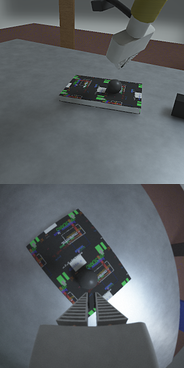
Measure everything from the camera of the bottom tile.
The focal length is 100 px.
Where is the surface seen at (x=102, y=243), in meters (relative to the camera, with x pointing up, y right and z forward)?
(0.078, 0.024, 0.233)

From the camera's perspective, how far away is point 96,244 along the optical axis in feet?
0.76

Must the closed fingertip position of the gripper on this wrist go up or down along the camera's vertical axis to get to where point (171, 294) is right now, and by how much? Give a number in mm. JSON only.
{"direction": "down", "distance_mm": 51}

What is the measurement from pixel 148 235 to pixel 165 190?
2.56m

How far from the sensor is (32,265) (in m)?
0.22

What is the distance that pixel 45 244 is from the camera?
20.5 centimetres

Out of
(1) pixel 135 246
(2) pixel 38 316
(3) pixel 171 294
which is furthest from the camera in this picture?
(3) pixel 171 294

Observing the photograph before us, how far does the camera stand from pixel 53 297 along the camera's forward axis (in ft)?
0.78

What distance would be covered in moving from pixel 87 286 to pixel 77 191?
0.27 m

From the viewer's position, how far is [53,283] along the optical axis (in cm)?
23.5

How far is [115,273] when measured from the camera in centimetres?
24.7

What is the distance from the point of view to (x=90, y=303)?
239mm

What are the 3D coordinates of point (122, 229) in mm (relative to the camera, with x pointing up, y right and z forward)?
(135, 87, 263)

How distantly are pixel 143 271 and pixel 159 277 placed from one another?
0.281ft

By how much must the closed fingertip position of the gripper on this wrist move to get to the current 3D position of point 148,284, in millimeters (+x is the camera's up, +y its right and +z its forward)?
(-1, 191, 155)

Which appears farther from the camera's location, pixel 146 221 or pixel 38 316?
pixel 146 221

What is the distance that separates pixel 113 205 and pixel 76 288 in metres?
0.27

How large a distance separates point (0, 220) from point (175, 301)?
754 millimetres

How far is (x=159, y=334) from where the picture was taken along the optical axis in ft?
1.15

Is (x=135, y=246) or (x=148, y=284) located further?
(x=148, y=284)

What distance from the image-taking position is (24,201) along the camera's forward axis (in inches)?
7.53

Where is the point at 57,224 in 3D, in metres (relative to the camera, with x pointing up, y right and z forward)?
(0.119, -0.081, 0.206)

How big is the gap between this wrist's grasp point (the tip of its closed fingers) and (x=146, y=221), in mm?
320

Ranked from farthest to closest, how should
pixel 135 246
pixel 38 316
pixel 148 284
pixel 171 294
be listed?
pixel 171 294, pixel 148 284, pixel 135 246, pixel 38 316

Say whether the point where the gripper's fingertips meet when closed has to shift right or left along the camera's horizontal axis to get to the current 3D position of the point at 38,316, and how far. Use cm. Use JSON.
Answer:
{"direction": "left", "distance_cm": 14.5}

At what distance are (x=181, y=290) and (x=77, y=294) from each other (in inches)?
91.22

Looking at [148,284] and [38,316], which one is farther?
[148,284]
